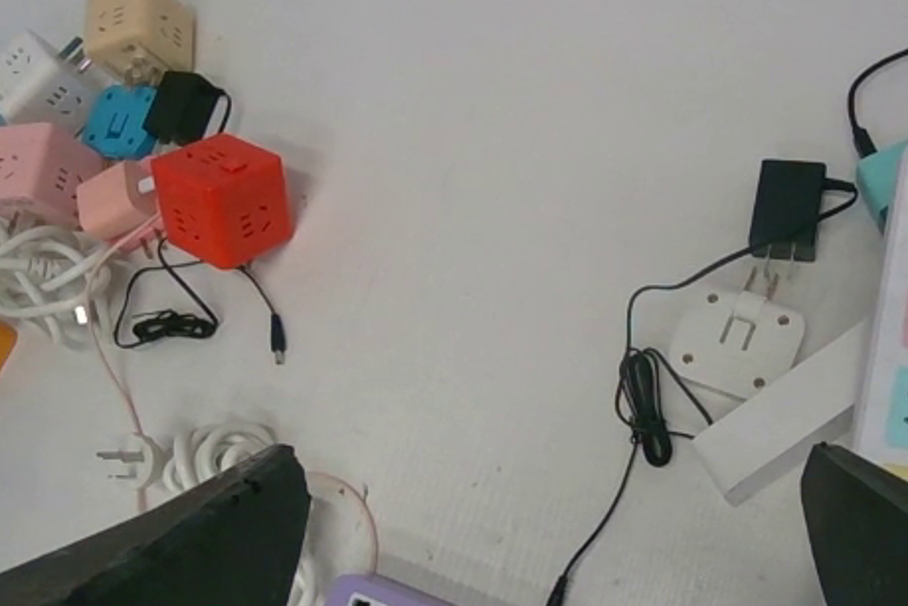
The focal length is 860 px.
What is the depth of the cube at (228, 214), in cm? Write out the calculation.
Physical span ≈ 8.2 cm
Edge pixels: (209, 137), (240, 263)
Apparent span = √((240 − 209)² + (263 − 137)²) = 130 px
Depth = focal length × physical span / apparent span = 860 × 8.2 / 130 = 54.2 cm
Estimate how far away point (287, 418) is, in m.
0.531
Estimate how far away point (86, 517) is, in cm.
55.4
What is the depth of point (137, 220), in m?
0.581
